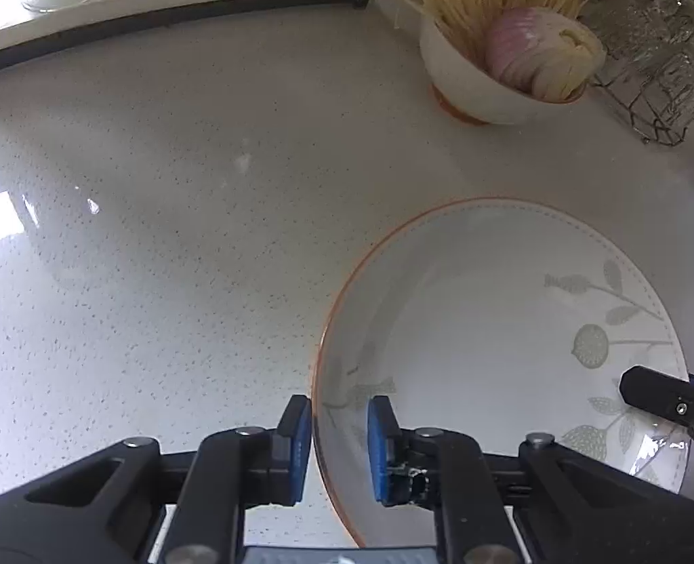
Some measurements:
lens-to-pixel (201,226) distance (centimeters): 24.3
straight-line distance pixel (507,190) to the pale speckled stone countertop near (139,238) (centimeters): 22.3
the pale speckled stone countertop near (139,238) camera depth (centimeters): 23.1
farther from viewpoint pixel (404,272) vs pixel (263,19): pixel (263,19)
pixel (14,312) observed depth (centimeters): 20.0
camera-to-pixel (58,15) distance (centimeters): 24.2
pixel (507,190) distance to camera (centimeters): 31.4
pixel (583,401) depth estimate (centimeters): 21.6
